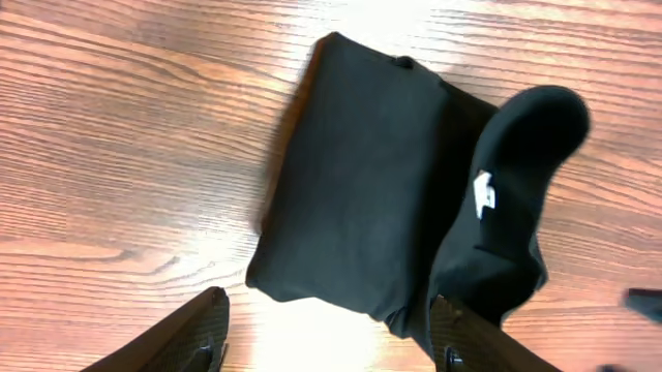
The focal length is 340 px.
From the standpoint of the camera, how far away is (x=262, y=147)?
25.2 cm

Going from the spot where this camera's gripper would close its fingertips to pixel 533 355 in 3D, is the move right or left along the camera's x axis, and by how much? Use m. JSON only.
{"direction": "right", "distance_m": 0.037}

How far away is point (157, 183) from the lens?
0.252 m

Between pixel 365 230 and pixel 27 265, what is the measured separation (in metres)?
0.271

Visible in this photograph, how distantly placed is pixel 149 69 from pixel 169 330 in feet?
0.680

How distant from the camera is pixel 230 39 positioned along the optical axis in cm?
22.0

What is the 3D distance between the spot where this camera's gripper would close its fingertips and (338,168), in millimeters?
164

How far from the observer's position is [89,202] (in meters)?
0.251

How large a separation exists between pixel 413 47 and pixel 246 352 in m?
0.316

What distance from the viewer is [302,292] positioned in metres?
0.287

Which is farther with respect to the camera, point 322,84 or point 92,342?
point 92,342

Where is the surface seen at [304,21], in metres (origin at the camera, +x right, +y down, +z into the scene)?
(-0.018, -0.110, 0.222)

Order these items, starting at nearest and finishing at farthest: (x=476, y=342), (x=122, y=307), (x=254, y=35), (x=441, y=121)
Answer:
(x=476, y=342), (x=254, y=35), (x=441, y=121), (x=122, y=307)

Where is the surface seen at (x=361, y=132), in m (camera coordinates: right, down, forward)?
(0.021, -0.040, 0.245)

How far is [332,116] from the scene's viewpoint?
240mm

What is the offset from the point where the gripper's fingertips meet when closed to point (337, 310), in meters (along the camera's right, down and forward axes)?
(0.006, 0.087, 0.231)

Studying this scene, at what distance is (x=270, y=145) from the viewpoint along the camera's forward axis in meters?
0.253

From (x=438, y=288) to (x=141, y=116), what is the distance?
264mm

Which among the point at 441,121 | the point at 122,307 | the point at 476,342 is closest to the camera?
the point at 476,342

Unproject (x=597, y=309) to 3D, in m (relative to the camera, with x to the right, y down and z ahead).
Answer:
(0.301, 0.139, 0.377)

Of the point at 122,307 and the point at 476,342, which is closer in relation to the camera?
the point at 476,342

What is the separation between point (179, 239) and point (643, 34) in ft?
1.305

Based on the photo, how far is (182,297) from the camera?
29.7 cm

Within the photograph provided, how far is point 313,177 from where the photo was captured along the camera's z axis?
0.253 meters

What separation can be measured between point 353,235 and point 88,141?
20.4 centimetres

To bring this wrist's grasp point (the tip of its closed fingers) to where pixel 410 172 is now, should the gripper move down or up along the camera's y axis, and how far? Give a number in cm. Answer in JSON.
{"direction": "up", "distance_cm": 4.5}
